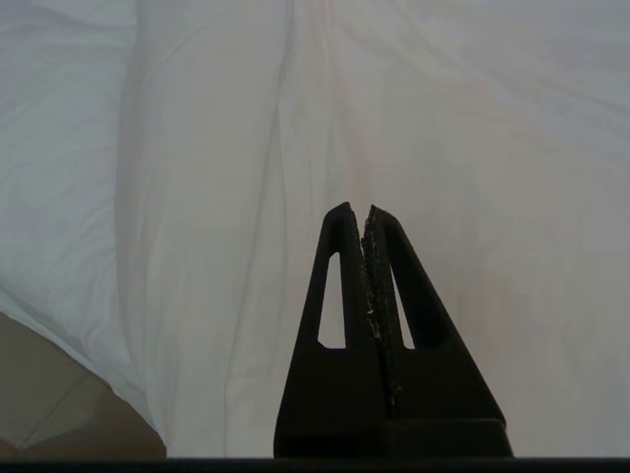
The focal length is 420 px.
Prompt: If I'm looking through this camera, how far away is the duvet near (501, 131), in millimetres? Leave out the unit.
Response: 279

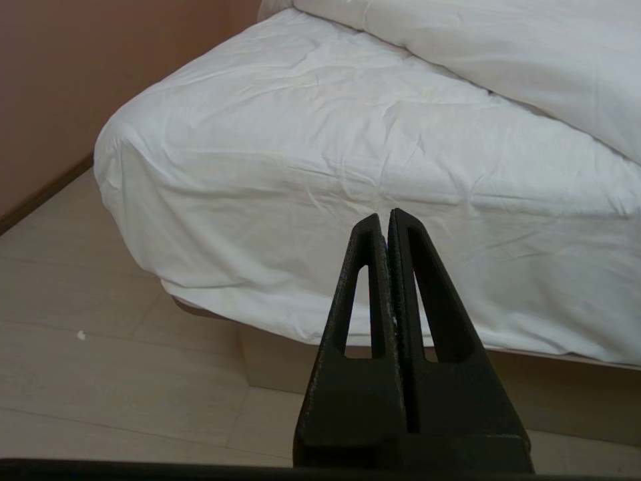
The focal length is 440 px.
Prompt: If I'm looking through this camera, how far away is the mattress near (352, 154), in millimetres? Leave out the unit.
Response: 516

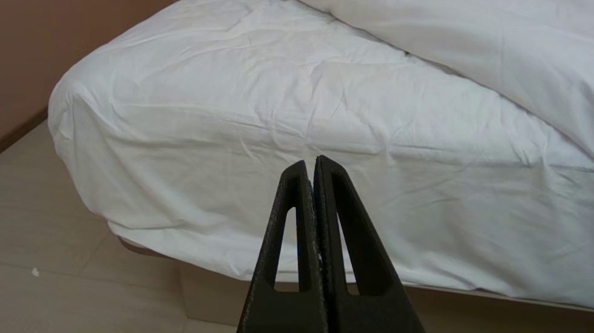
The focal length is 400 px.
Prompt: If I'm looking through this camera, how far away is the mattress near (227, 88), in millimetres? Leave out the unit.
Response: 545

